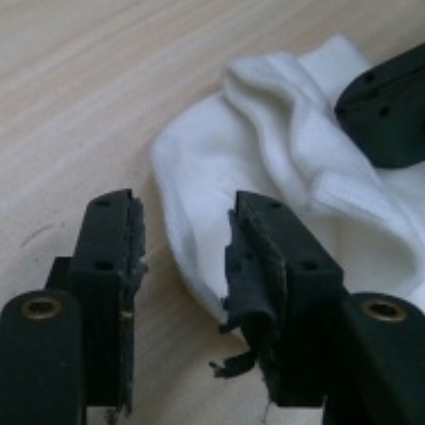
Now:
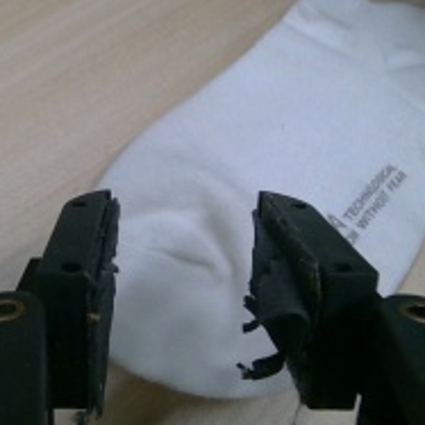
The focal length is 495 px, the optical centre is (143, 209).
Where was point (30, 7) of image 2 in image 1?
[122, 48]
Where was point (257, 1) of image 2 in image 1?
[357, 42]
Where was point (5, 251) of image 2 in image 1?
hidden
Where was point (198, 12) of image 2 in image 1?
[297, 55]
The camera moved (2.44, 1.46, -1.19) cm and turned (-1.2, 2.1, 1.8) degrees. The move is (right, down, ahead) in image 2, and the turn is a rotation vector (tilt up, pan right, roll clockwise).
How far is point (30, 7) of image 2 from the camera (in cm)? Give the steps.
In image 1: (122, 48)
Lens distortion: small
With the camera's turn undone = (122, 48) rotated by (1.2, -2.1, -1.8) degrees = (98, 37)
Parallax in x = 98 - 30 = 68 px
Pixels from centre = 98 - 143 = -45 px
Depth = (focal length * move right - pixels from centre * move ahead) / parallax = (495 * 2.44 - (-45) * (-1.19)) / 68 = (1207.8 - 53.55) / 68 = 1154.25 / 68 = 17.0 cm
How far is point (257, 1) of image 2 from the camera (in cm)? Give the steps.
In image 1: (357, 42)
Lens distortion: small
With the camera's turn undone = (357, 42) rotated by (1.2, -2.1, -1.8) degrees = (332, 27)
Parallax in x = 332 - 257 = 75 px
Pixels from centre = 332 - 143 = 189 px
Depth = (focal length * move right - pixels from centre * move ahead) / parallax = (495 * 2.44 - 189 * (-1.19)) / 75 = (1207.8 - (-224.91)) / 75 = 1432.71 / 75 = 19.1 cm
